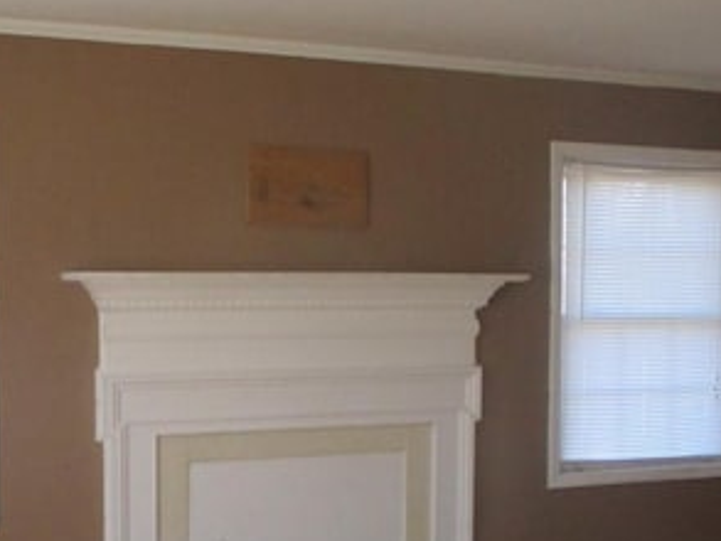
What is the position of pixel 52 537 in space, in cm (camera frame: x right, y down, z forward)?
(-111, 96, 415)

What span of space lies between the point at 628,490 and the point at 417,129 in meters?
1.87

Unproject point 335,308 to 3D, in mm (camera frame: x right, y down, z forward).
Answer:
(-97, 149, 4579)

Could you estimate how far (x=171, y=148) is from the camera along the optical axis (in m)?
4.38

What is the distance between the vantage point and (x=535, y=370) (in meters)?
5.09

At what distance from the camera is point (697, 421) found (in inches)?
218

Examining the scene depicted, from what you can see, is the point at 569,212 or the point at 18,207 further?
the point at 569,212

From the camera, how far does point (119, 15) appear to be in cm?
406

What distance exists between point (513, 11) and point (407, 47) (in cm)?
69

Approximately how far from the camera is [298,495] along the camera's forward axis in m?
4.57

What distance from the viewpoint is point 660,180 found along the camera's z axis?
17.8 feet

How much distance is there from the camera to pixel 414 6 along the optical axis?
157 inches

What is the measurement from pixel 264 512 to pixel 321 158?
139cm

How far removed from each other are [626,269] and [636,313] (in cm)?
20

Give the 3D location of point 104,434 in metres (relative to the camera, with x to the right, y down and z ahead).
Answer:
(-0.93, 0.59, 4.20)

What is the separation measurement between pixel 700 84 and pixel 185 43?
2.38m

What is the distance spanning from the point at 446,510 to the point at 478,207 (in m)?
1.25

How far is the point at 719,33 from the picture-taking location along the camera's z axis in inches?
175

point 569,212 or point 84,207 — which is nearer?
point 84,207

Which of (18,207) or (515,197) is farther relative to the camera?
(515,197)

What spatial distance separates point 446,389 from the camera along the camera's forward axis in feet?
15.9
